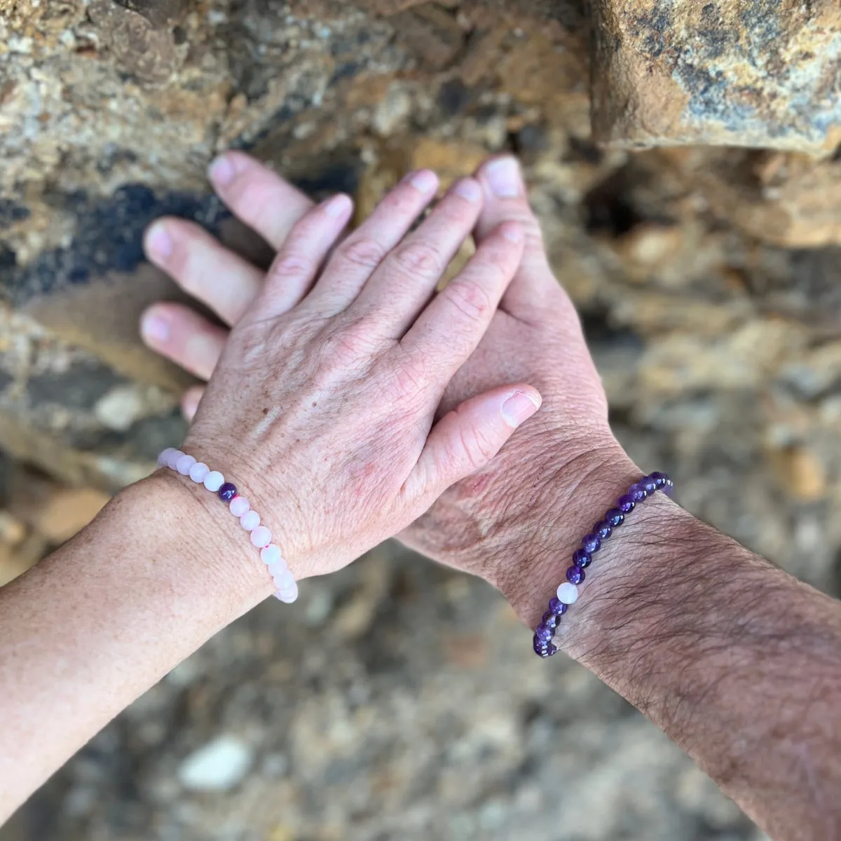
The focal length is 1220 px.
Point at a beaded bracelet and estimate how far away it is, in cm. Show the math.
Pixel: (586, 558)
Endpoints: (534, 651), (653, 472)
Size in the image = √((653 − 534)² + (651 − 472)²) = 215 px
Actual size ≈ 6.9 cm
Distance = focal length × actual size ÷ size in the image = 1220 × 6.9 ÷ 215 = 39.2 cm
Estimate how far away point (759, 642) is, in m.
0.348
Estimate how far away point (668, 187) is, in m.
0.516
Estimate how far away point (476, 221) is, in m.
0.455
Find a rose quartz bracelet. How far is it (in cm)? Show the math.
Pixel: (239, 512)
Endpoints: (172, 446), (296, 598)
Size in the image = √((296 − 172)² + (598 − 446)²) = 196 px
Actual size ≈ 6.3 cm
Distance = focal length × actual size ÷ size in the image = 1220 × 6.3 ÷ 196 = 39.2 cm
